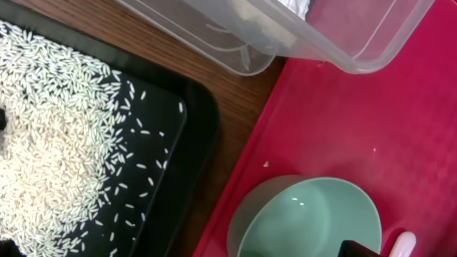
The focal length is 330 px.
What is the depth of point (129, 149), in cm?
23.1
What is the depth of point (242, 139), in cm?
25.4
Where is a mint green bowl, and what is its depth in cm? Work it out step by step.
Position in the image: (299, 215)
Edges: (227, 248), (380, 248)
Size in pixels = 380 - 227 = 153 px
Physical size ≈ 11.7 cm
Depth = focal length · physical size / size in pixels = 330 · 11.7 / 153 = 25.2 cm
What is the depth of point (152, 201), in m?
0.243
